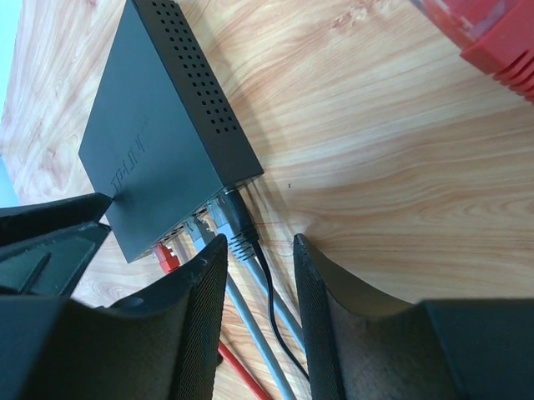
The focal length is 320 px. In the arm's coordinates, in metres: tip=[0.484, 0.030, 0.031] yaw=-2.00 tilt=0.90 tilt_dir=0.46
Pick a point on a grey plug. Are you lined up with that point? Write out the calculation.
Grey plug: at (235, 238)
Where the gripper would land if lowered straight down: (280, 233)
Error right in the picture ~ -0.014 m
Error up in the picture ~ -0.002 m
Picture right, in the arm's axes = (cos(yaw), sin(yaw)) = (cos(-2.00), sin(-2.00)) = (-0.416, -0.909)
Picture up, in the arm's axes = (-sin(yaw), cos(yaw)) = (0.909, -0.416)
Move = error right * picture right + error up * picture up = -0.014 * (-0.416, -0.909) + (-0.002) * (0.909, -0.416) = (0.004, 0.014) m
New position = tip + move = (0.484, 0.030) + (0.004, 0.014) = (0.488, 0.044) m
Distance to move = sqrt(0.004**2 + 0.014**2) = 0.015 m
Lined up (within 0.02 m)? 0.015 < 0.02, so yes
